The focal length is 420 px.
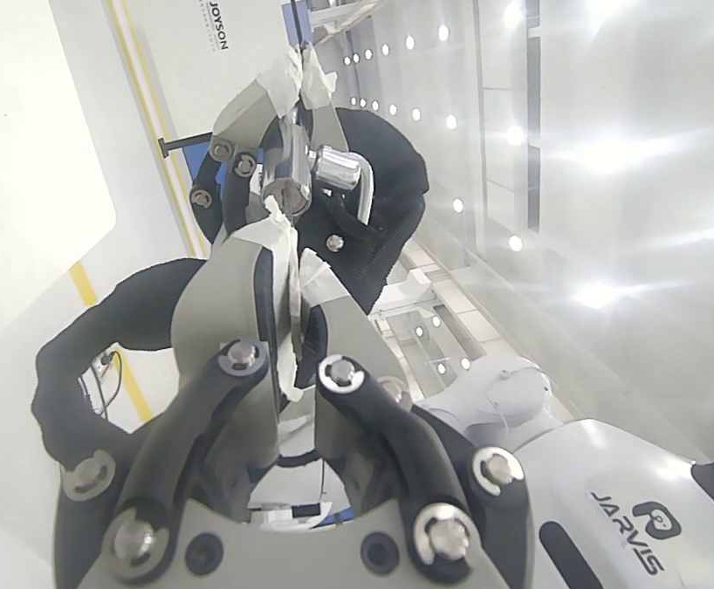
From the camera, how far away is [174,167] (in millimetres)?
2861

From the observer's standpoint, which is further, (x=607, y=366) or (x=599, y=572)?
(x=607, y=366)

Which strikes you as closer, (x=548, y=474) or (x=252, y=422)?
(x=252, y=422)

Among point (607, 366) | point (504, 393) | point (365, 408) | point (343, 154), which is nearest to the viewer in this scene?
point (365, 408)

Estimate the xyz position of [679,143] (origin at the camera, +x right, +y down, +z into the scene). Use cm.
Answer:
(257.0, -119.9, 344.3)

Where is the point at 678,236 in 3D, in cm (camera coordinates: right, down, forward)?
(269.0, -48.2, 370.0)

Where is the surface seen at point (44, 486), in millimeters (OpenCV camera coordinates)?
(-890, 557, 1096)

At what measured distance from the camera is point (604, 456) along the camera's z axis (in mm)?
426

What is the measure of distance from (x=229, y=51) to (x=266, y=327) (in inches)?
114.95

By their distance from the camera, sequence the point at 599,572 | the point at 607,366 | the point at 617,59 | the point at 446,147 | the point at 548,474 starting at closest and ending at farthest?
1. the point at 599,572
2. the point at 548,474
3. the point at 617,59
4. the point at 607,366
5. the point at 446,147

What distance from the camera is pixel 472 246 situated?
631.9 cm

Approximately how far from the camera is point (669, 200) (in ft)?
12.04

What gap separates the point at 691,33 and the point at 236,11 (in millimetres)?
3311

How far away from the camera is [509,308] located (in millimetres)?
5879

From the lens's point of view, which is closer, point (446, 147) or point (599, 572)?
point (599, 572)

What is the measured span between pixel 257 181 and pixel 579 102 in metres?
4.86

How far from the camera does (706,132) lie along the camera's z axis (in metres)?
3.24

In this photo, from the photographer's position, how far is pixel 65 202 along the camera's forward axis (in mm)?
493

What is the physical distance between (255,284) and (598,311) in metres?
5.23

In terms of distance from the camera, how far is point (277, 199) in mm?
147

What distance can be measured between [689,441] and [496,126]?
150.61 inches

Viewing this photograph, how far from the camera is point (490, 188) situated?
5.64 metres

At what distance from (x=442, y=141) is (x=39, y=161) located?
6313mm
